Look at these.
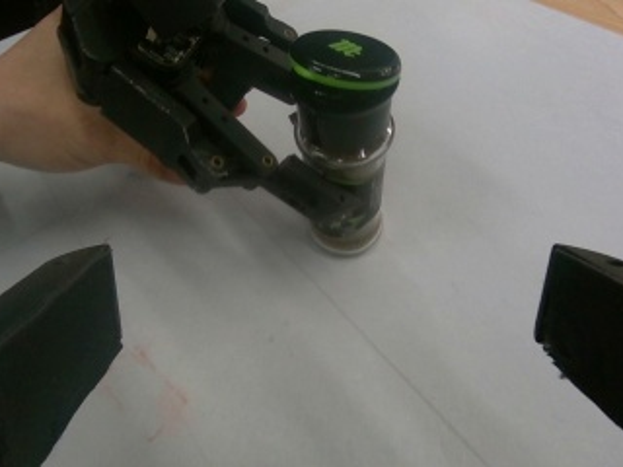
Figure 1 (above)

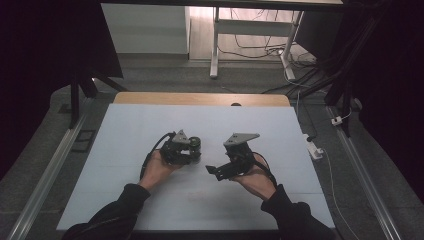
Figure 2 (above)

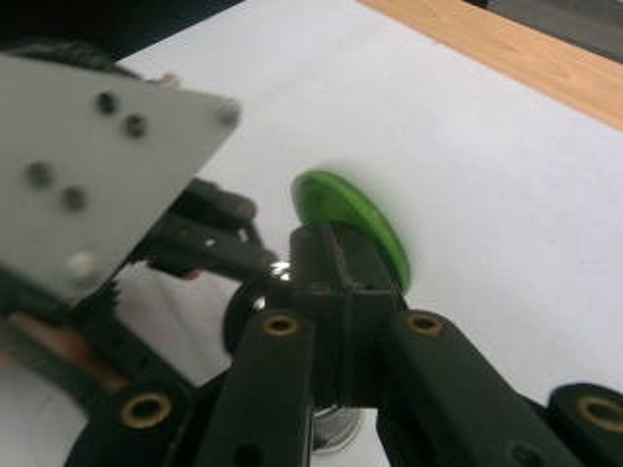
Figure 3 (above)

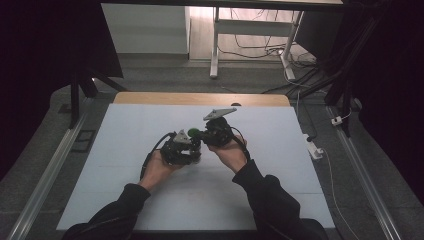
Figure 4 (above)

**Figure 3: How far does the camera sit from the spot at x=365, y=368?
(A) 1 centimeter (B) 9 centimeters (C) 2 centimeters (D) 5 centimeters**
B

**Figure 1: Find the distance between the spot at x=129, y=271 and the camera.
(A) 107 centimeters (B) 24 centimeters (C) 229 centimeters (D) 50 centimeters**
B

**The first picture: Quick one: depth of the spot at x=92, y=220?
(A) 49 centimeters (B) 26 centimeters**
B

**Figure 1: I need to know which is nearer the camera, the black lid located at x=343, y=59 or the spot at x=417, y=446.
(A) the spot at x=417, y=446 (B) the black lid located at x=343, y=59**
B

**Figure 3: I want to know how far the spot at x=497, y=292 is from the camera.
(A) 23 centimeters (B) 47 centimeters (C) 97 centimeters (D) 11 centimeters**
A

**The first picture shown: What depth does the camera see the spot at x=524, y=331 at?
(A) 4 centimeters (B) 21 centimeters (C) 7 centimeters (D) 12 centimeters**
B

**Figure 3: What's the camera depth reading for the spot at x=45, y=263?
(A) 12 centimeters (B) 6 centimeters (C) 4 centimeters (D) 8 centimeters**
B

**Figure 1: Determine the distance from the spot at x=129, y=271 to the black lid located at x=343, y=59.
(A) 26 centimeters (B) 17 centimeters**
B

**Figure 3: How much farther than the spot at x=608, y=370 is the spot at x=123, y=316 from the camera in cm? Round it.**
4 centimeters.

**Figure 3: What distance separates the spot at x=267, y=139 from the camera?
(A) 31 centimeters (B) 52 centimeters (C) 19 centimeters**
A

